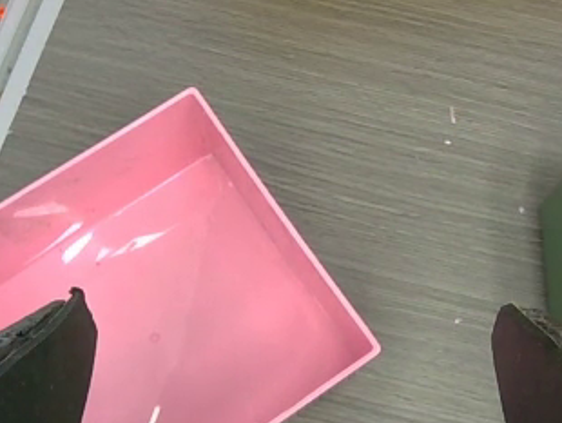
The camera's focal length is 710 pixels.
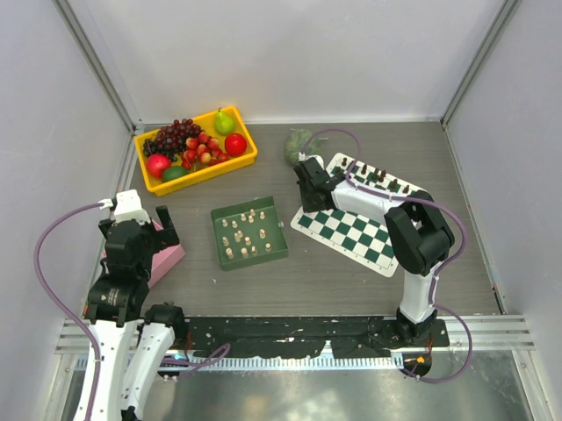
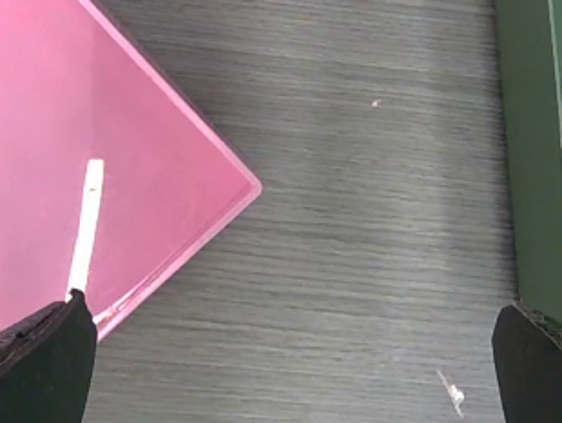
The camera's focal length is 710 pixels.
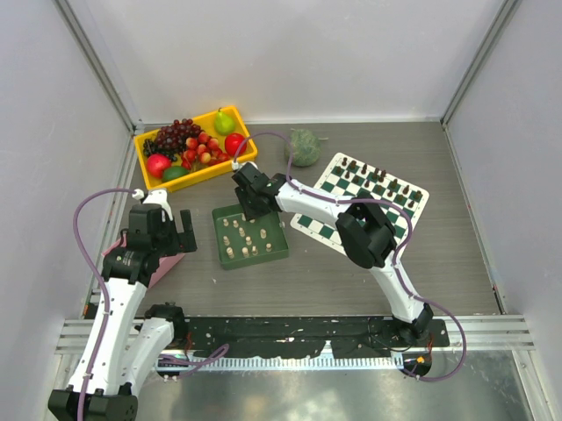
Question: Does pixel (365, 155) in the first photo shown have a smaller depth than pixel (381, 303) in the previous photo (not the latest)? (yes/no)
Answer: No

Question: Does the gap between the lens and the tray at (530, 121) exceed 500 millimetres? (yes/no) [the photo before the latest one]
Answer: No

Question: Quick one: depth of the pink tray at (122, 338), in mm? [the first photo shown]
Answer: 366

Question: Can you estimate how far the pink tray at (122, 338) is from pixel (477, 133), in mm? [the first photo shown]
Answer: 223

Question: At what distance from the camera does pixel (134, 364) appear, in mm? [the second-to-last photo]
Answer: 292

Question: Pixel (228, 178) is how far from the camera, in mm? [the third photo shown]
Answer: 287

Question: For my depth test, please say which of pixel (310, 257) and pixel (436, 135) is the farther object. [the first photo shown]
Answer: pixel (436, 135)

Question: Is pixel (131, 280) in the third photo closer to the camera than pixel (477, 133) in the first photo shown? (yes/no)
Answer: Yes

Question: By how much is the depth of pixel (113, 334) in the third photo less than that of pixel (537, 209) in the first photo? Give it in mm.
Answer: 93

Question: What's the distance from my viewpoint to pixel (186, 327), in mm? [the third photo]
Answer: 291

